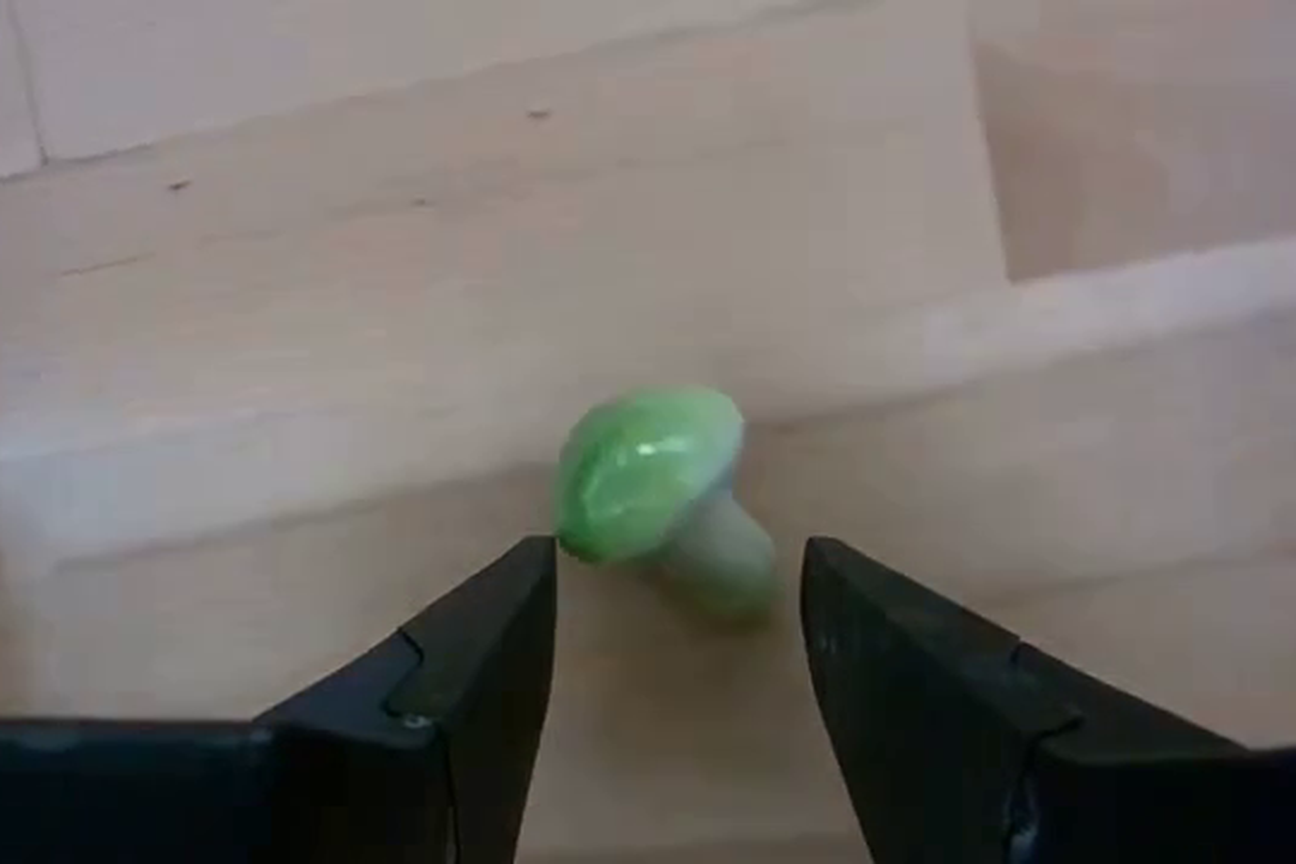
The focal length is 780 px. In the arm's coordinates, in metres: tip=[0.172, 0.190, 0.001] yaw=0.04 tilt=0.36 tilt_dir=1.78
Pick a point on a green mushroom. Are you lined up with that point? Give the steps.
Green mushroom: at (656, 500)
Spot straight below the gripper: (656, 564)
Offset right in the picture: about -0.001 m
Offset up in the picture: about 0.010 m
Picture right, in the arm's axes = (cos(yaw), sin(yaw)) = (cos(0.04), sin(0.04)) = (0.999, 0.040)
Picture up, in the arm's axes = (-sin(yaw), cos(yaw)) = (-0.040, 0.999)
Move = offset right * picture right + offset up * picture up = -0.001 * (0.999, 0.040) + 0.010 * (-0.040, 0.999) = (-0.001, 0.010) m
Target = tip + move = (0.172, 0.190) + (-0.001, 0.010) = (0.171, 0.200) m
Length of the move = sqrt((-0.001)^2 + 0.010^2) = 0.010 m
Lined up (within 0.02 m)? 0.010 < 0.02, so yes
